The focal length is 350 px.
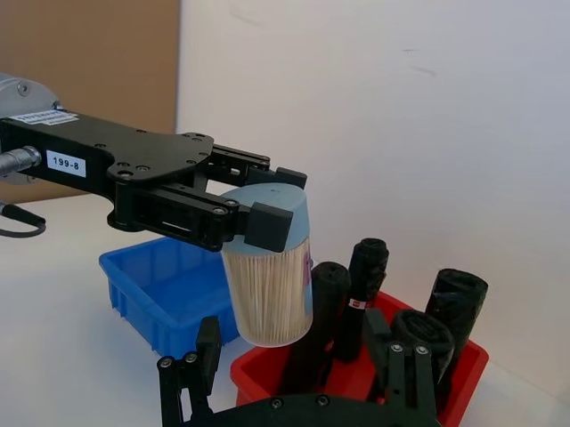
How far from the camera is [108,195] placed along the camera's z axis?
16.6cm

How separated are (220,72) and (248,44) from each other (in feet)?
0.317

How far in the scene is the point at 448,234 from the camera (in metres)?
0.486

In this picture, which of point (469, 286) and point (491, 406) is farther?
point (491, 406)

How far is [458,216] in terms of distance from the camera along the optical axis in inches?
18.63

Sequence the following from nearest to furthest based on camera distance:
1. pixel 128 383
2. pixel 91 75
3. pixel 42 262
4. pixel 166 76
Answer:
pixel 128 383
pixel 42 262
pixel 91 75
pixel 166 76

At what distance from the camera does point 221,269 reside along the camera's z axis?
57.8cm

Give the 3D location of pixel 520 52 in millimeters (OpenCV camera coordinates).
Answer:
(269, -183, 394)

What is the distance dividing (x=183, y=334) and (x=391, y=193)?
354mm

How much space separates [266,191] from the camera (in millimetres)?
179

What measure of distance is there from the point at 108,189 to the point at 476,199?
0.441 metres

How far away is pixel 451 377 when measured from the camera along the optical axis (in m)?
0.363

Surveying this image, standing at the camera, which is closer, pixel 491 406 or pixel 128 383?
pixel 128 383

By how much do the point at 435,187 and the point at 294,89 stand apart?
0.967ft

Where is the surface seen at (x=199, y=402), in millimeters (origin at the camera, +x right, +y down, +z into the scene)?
(-31, 70, 130)

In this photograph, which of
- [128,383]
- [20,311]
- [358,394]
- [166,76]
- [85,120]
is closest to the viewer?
[85,120]

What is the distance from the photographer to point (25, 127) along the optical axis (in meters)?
0.160

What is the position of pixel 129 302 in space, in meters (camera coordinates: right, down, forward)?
(-0.183, 0.105, 0.415)

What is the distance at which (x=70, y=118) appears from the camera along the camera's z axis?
0.612ft

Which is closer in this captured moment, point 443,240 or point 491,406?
point 491,406

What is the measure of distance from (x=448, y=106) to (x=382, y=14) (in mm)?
164

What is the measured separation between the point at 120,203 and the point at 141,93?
0.736m

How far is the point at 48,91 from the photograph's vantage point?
7.56 inches
